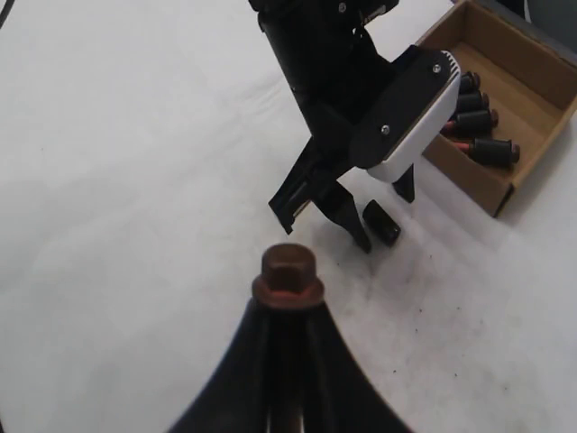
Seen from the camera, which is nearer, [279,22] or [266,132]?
[279,22]

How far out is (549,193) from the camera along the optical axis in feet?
1.34

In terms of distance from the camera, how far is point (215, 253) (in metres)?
0.39

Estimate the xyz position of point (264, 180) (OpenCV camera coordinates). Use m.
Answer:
(-0.023, -0.016, 0.429)

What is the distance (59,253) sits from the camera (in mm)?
396

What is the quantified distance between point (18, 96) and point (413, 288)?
0.46 metres

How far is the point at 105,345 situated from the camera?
35.1cm

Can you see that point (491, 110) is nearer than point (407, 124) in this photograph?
No

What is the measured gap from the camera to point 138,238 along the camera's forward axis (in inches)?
15.75

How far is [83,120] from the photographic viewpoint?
48.2 cm

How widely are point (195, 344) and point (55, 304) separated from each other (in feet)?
0.40

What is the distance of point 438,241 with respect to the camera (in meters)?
0.39

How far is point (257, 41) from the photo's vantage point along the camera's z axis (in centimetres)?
54.3

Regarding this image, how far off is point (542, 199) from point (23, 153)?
496 millimetres

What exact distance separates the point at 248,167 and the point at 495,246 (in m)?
0.23

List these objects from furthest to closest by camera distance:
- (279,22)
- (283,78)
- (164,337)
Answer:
(283,78) → (164,337) → (279,22)

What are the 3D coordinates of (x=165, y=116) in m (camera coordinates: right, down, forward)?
(-0.130, -0.085, 0.480)
